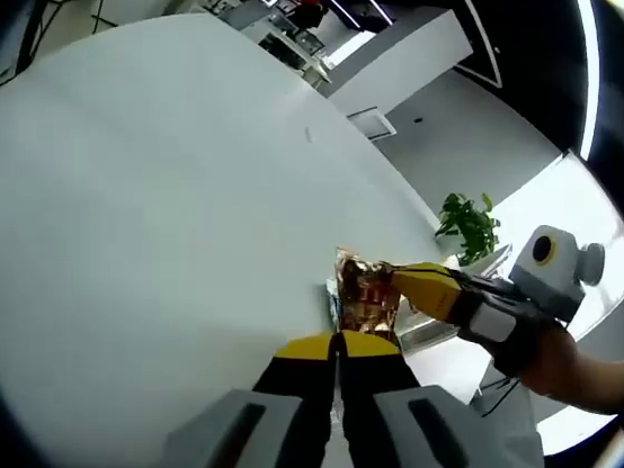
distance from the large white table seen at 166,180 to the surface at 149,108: 0.10 metres
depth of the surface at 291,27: 2.54 metres
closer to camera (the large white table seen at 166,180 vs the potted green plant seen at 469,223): the large white table
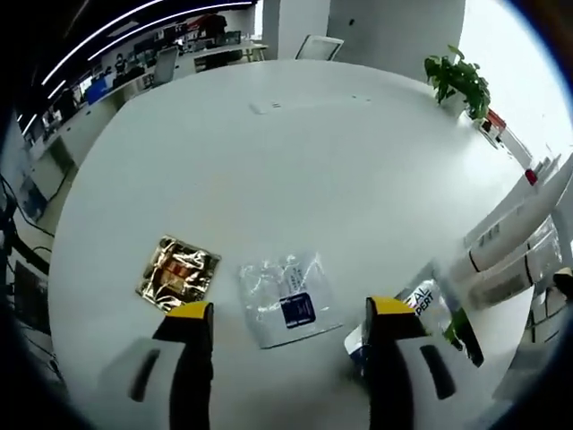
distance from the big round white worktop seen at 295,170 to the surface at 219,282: 0.14 metres
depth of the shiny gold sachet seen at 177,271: 0.13 metres
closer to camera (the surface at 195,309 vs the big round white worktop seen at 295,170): the surface at 195,309
